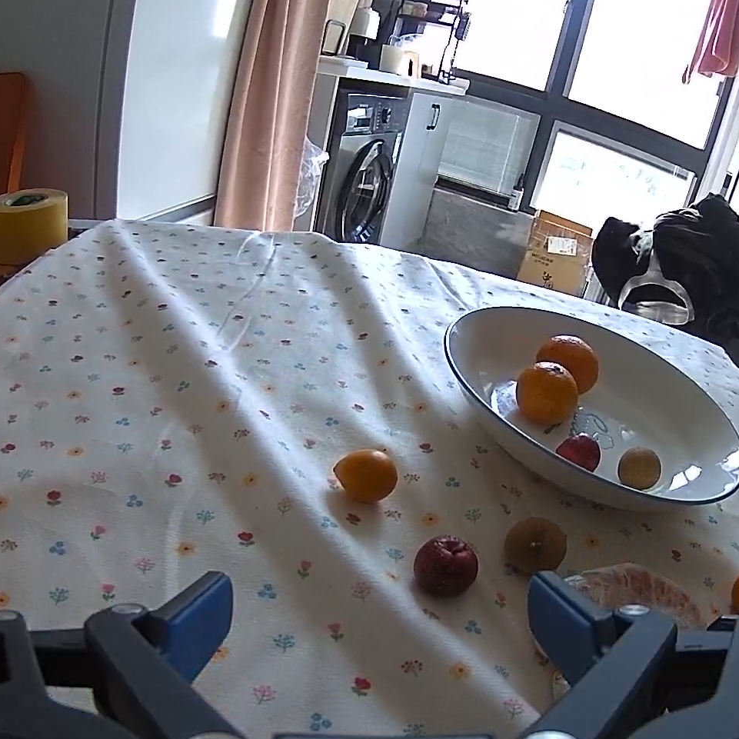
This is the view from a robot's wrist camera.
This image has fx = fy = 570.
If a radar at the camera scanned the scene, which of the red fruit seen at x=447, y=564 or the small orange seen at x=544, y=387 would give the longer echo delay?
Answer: the small orange
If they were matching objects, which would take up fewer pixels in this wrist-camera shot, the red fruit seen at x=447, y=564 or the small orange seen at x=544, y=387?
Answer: the small orange
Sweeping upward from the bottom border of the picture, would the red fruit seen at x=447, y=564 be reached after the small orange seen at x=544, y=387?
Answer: no
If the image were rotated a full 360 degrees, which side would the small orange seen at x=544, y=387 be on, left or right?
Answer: right
